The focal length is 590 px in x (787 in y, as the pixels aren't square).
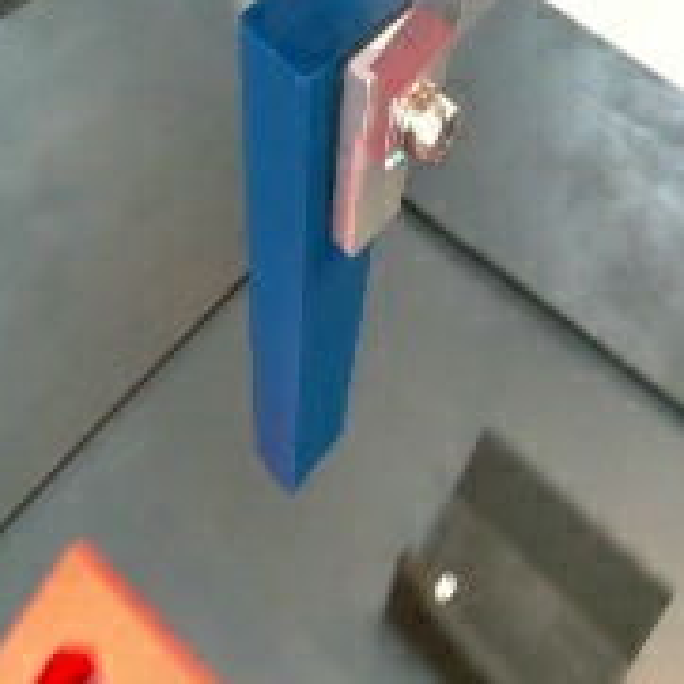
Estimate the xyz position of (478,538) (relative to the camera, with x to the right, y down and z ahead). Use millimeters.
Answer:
(85, 93, 392)

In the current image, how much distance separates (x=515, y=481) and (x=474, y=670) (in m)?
0.101

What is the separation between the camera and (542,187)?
1.572ft

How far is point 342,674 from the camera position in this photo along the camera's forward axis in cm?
35.7

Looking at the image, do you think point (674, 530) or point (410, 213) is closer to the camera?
point (674, 530)

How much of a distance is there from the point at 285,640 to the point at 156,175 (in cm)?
26.0

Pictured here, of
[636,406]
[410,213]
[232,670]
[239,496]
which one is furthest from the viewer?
[410,213]

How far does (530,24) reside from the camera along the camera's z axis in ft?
1.572

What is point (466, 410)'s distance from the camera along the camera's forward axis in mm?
442

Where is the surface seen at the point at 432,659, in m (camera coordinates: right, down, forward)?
(0.050, 0.135, 0.349)

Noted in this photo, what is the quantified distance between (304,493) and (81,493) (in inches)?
6.02

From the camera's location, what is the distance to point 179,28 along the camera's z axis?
434 mm

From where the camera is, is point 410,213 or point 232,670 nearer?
point 232,670

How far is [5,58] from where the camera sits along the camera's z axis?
1.188 ft

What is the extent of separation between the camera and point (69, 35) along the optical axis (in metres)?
0.386

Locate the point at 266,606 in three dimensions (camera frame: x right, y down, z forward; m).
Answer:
(-0.047, 0.123, 0.370)

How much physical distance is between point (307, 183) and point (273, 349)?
6.1 centimetres

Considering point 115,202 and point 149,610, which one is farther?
point 115,202

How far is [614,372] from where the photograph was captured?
0.465m

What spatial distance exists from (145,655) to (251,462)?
0.424 feet

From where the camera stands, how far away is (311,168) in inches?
5.09

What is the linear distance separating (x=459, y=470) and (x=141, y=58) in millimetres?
319

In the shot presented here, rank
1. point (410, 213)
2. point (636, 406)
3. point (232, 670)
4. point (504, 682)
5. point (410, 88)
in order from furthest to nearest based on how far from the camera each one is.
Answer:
point (410, 213), point (636, 406), point (232, 670), point (504, 682), point (410, 88)
